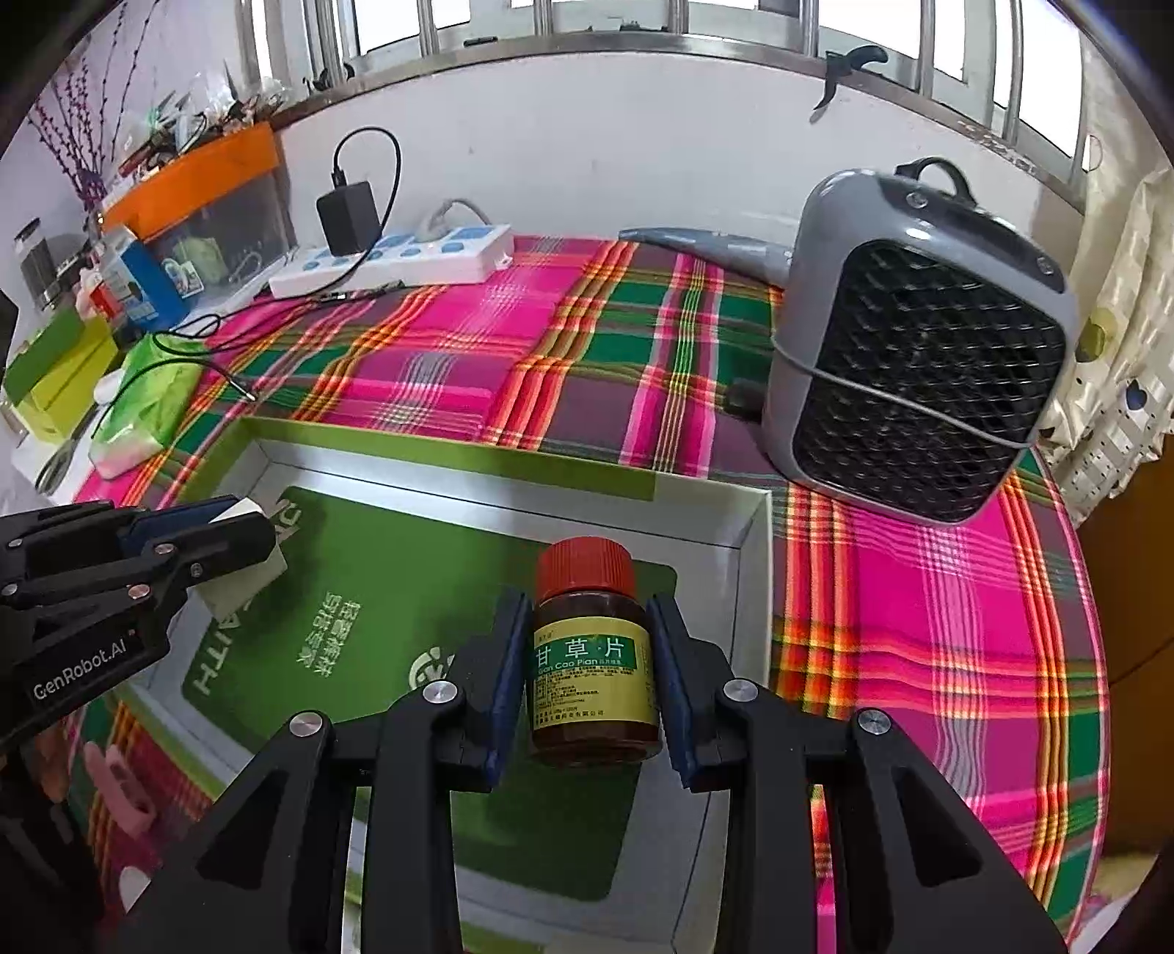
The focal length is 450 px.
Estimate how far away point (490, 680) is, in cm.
8.3
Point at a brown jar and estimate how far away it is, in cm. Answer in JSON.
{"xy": [593, 690], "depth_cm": 8.8}
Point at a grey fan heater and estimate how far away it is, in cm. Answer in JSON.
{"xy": [927, 329], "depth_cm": 10.2}
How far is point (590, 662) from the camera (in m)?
0.09
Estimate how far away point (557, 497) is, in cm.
16.2
